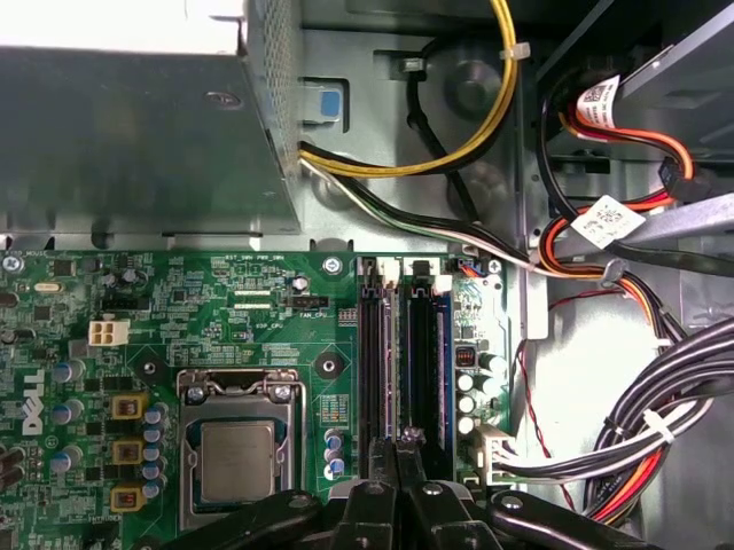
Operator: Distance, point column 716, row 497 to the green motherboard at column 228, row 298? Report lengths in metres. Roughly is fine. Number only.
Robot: 0.26
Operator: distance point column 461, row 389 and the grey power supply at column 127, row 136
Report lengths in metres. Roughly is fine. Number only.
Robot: 0.15
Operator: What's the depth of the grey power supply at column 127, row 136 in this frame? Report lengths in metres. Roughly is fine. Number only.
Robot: 0.09
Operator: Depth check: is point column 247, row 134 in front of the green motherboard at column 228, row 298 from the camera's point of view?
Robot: Yes.
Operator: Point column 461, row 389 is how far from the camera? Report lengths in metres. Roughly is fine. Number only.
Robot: 0.19
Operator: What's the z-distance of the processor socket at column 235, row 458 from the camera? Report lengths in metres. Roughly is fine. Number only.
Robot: 0.19
